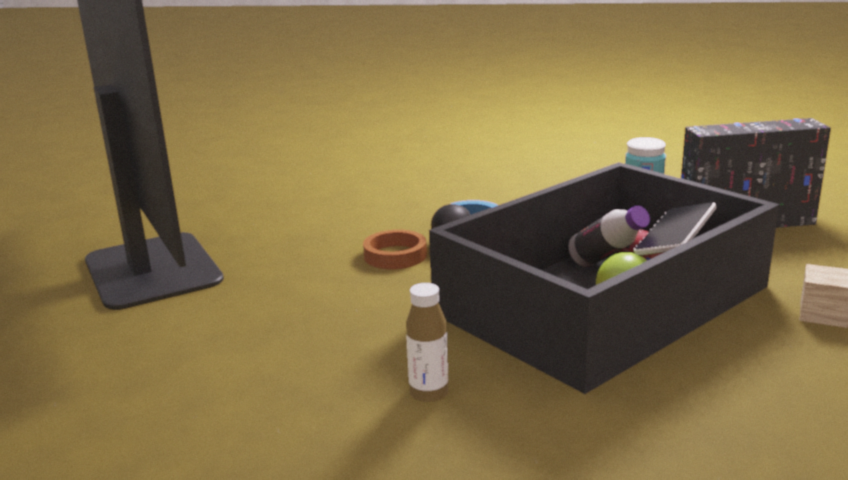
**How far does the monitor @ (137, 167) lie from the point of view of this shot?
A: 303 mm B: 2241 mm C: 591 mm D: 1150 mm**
D

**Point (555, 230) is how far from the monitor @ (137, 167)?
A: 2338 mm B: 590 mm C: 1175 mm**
B

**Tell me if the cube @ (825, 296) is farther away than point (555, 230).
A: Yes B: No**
B

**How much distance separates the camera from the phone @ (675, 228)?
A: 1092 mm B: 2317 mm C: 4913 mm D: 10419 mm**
A

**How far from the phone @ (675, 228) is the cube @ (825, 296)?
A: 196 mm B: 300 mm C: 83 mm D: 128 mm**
A

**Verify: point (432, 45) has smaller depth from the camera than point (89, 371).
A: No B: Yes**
A

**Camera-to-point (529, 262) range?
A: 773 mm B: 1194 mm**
B

